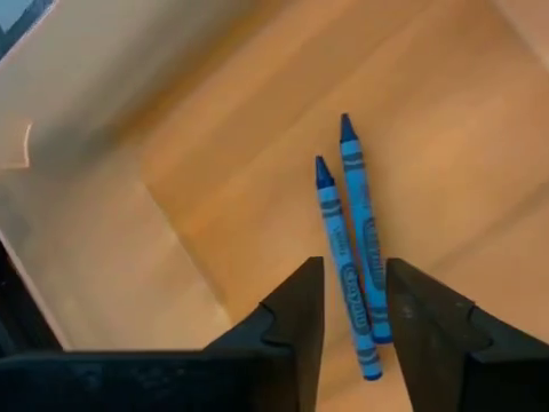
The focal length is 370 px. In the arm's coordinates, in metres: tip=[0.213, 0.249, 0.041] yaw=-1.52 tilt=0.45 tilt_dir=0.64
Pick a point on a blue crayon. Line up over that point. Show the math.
Blue crayon: pixel (331, 204)
Where the gripper would land: (373, 260)
Error right in the image ~ -0.016 m
Error up in the image ~ 0.023 m
Image right, in the arm's axes = (cos(yaw), sin(yaw)) = (cos(-1.52), sin(-1.52)) = (0.051, -0.999)
Image up, in the arm's axes = (-sin(yaw), cos(yaw)) = (0.999, 0.051)
Move = error right * image right + error up * image up = -0.016 * (0.051, -0.999) + 0.023 * (0.999, 0.051) = (0.022, 0.017) m
Goal = tip + move = (0.213, 0.249) + (0.022, 0.017) = (0.235, 0.266) m
Distance to move = sqrt(0.022**2 + 0.017**2) = 0.028 m
Lined up before the move (within 0.02 m)? 0.028 >= 0.02, so no
